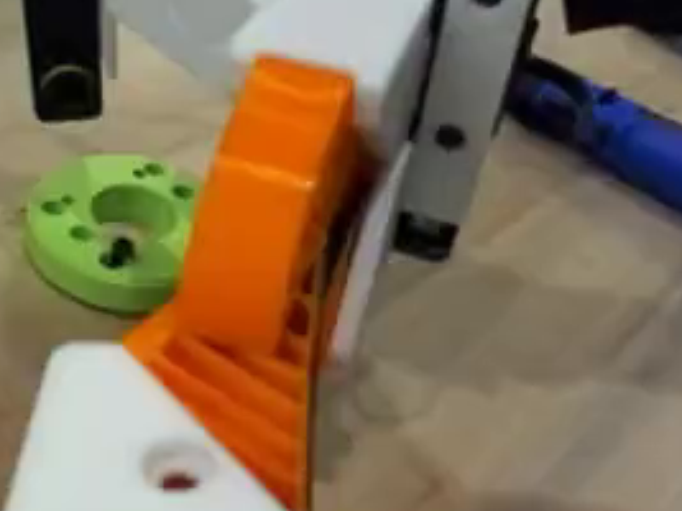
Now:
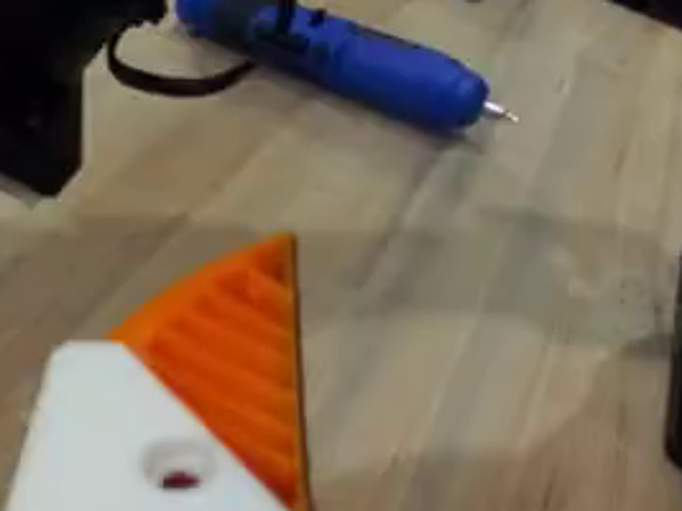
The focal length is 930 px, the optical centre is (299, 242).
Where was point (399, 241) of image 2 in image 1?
[656, 327]
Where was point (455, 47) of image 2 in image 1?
out of view
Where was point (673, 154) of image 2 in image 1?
out of view
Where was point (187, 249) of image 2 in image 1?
[444, 289]
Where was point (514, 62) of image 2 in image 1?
out of view
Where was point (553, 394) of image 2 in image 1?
out of view
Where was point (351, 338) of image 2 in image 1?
[592, 409]
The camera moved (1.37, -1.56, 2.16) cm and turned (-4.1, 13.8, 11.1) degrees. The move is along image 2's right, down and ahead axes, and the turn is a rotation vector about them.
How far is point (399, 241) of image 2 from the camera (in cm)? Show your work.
Same point in image 1: (656, 327)
Lens distortion: small
With the camera's turn undone = (656, 327) rotated by (4.1, -13.8, -11.1) degrees = (420, 212)
Disparity in y = 212 - 241 = -29 px
Pixels from centre = 212 - 242 = -30 px
Depth = (focal length · move down - pixels from centre · move ahead) / disparity = (930 · (-1.56) - (-30) · 2.16) / (-29) = (-1450.8 - (-64.8)) / (-29) = -1386 / (-29) = 47.8 cm
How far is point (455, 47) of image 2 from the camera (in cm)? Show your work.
Same point in image 1: out of view, so can't triangulate
Depth by eye ≈ 71.1 cm
